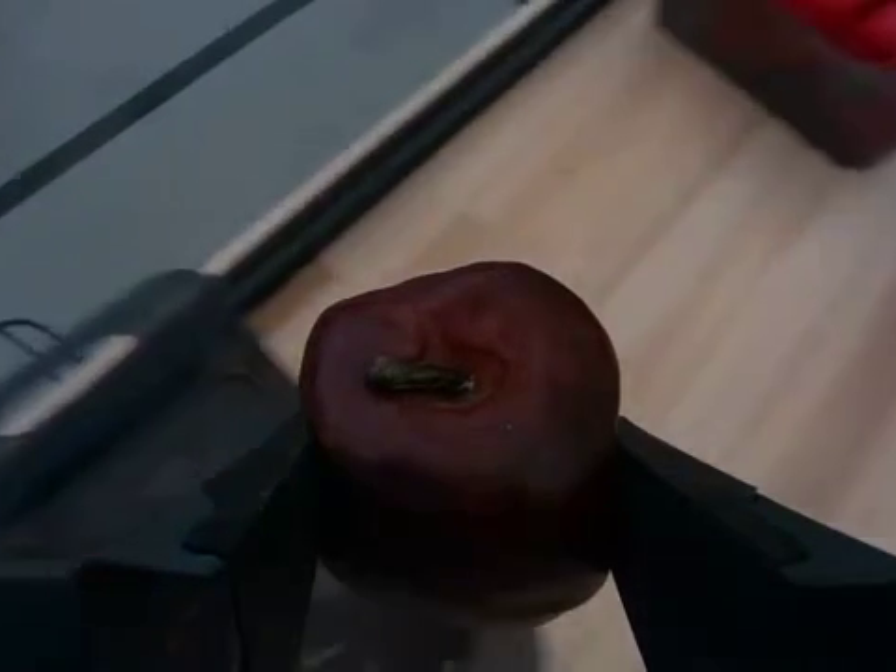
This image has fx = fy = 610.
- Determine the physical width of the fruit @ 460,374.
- Looks like 4.5 cm.
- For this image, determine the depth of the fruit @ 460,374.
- 9.3 cm.
